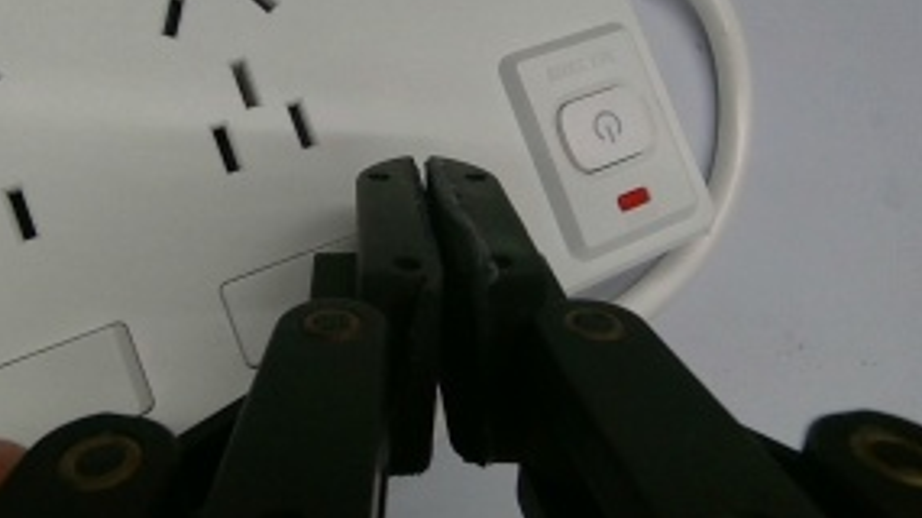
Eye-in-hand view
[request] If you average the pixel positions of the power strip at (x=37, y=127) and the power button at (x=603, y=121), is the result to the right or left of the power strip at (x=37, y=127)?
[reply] right
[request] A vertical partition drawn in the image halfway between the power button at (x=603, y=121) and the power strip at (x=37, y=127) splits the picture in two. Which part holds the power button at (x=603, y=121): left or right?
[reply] right
